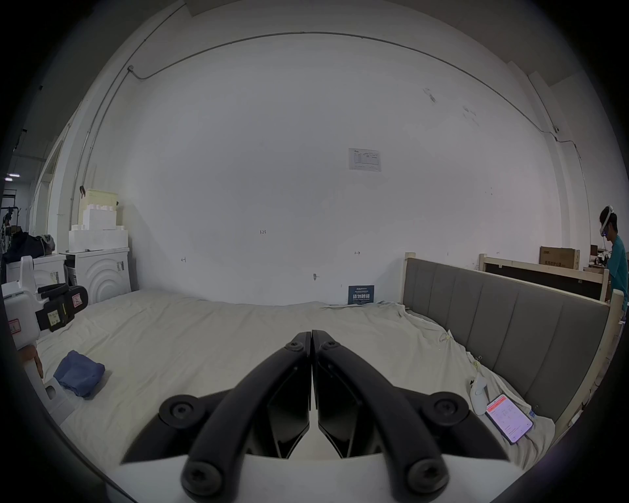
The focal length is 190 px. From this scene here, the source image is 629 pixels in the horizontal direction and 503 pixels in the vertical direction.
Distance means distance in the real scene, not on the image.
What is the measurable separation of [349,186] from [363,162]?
0.20 meters

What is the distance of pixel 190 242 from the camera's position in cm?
116.8

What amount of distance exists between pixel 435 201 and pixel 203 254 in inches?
68.52

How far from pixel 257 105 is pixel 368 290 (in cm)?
159.6

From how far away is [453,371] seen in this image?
39.4cm

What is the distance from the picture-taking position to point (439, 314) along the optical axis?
685 millimetres

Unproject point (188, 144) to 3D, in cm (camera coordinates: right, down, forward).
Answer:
(-101.7, -86.7, 110.9)

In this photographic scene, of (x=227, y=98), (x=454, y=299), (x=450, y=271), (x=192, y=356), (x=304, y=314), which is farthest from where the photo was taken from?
(x=227, y=98)

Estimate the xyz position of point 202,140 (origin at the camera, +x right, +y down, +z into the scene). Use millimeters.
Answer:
(-874, -867, 1110)

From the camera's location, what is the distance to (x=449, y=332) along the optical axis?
582mm

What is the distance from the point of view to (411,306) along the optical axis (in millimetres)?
959

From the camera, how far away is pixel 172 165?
1120 millimetres

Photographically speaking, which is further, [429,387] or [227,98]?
[227,98]

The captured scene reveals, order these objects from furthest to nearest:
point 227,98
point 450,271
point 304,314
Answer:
point 227,98
point 304,314
point 450,271

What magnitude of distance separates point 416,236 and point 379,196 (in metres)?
0.39

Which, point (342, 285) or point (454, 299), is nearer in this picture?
point (454, 299)

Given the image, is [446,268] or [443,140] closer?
[446,268]

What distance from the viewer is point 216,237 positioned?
116.9 cm

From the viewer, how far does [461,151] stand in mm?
1134

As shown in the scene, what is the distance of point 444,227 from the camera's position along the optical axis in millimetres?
1187

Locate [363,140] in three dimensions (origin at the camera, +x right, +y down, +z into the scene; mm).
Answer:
(340, -784, 1136)

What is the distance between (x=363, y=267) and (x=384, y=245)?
0.21 meters

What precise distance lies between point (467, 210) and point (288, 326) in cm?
158.8
